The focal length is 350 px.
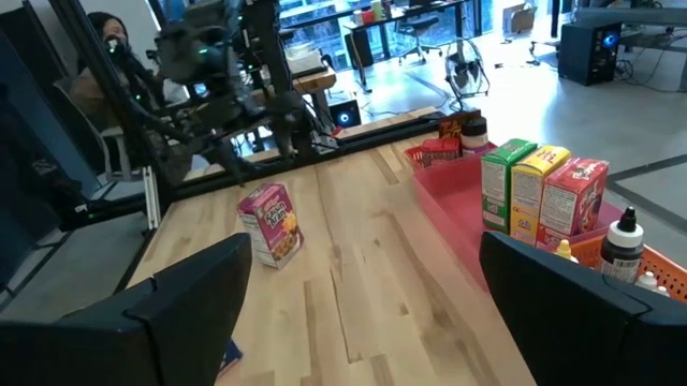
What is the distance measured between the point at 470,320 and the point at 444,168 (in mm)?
281

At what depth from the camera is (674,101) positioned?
2.464 meters

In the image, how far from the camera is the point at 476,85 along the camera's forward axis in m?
3.319

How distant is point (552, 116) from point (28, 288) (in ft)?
12.680

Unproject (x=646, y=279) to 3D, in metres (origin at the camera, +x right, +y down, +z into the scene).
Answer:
(0.313, 0.091, 0.353)

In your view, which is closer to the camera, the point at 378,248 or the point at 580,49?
the point at 378,248

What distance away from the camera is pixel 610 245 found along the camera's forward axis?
1.177ft

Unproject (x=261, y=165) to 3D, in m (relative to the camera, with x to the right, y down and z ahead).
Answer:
(-0.205, -0.064, 0.898)

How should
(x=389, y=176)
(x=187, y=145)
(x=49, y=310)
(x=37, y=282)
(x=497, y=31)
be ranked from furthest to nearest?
1. (x=497, y=31)
2. (x=37, y=282)
3. (x=49, y=310)
4. (x=389, y=176)
5. (x=187, y=145)

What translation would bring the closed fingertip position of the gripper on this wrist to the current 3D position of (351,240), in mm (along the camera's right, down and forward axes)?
(7, 66, 482)

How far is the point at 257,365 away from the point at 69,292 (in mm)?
2318

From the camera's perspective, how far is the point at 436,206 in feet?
1.703

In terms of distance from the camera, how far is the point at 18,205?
2562mm

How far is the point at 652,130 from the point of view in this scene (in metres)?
2.215

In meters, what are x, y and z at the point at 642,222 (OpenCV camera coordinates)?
(1.371, 0.146, 1.572)

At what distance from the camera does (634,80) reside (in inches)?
113.74

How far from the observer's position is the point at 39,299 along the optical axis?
210.8cm

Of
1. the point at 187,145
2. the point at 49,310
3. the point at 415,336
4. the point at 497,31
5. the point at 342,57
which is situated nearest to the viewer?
the point at 415,336

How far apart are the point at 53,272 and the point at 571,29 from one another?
4.480 meters

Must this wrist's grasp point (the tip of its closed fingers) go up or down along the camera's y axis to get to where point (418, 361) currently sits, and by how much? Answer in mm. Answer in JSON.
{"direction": "down", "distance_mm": 170}

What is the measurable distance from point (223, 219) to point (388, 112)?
9.150ft

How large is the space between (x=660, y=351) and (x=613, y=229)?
37.9 centimetres

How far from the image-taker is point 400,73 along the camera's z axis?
443.1 cm

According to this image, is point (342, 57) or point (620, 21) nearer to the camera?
point (620, 21)

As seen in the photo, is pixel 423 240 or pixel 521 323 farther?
pixel 423 240

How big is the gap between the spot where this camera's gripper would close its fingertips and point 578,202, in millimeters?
378

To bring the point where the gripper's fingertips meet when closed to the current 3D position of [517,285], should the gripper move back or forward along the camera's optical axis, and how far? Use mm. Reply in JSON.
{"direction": "back", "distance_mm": 20}
